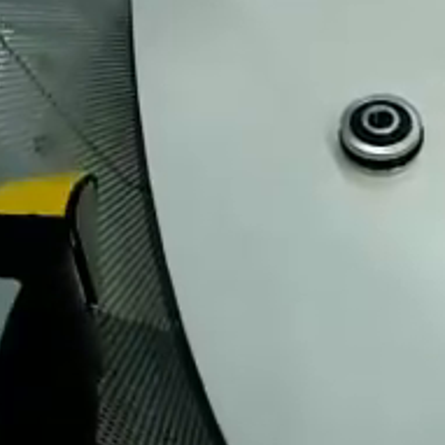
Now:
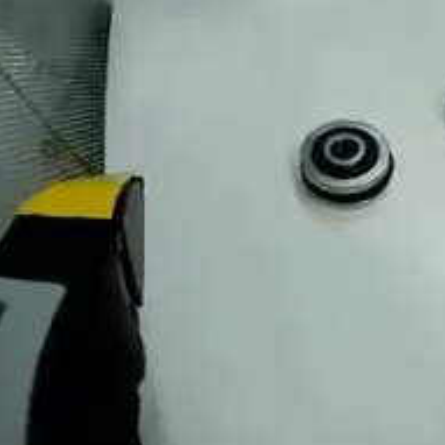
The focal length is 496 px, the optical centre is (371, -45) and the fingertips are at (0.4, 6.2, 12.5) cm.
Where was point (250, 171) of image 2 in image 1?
[286, 145]
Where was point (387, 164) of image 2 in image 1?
[419, 133]
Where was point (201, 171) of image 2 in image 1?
[232, 147]
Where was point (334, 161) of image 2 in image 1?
[371, 131]
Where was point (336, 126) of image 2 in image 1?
[372, 99]
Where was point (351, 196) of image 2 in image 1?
[387, 163]
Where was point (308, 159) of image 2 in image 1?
[347, 129]
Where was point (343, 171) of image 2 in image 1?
[380, 139]
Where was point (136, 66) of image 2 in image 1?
[155, 54]
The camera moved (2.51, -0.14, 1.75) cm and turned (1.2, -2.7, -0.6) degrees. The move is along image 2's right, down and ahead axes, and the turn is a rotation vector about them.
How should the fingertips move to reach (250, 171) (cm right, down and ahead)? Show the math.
Match in image 1: (286, 145)
Lens distortion: too large to triangulate
Estimated depth ≈ 22.2 cm
Right of the camera ≈ -6.0 cm
Down from the camera ≈ 10.6 cm
Offset = (right, down, depth) - fingertips = (-6.0, 10.6, 22.2) - (0.4, 6.2, 12.5) = (-6.4, 4.4, 9.7) cm
Is that point where the fingertips would close? no
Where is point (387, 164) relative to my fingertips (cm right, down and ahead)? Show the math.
Match in image 1: (419, 133)
Lens distortion: large, but it mostly cancels out here
Without the rotation = (419, 133) rotated by (-1.2, 2.7, 0.6) degrees = (441, 146)
Parallax in x = 441 - 387 = 54 px
Pixels from centre = 441 - 371 = 70 px
Depth = (focal length · move right - pixels from centre · move ahead) / parallax = (496 · 2.51 - 70 · 1.75) / 54 = (1244.96 - 122.5) / 54 = 1122.46 / 54 = 20.8 cm
Right of the camera ≈ 0.7 cm
Down from the camera ≈ 9.3 cm
Offset = (right, down, depth) - fingertips = (0.7, 9.3, 20.8) - (0.4, 6.2, 12.5) = (0.3, 3.1, 8.3) cm
Is that point where the fingertips would close? no
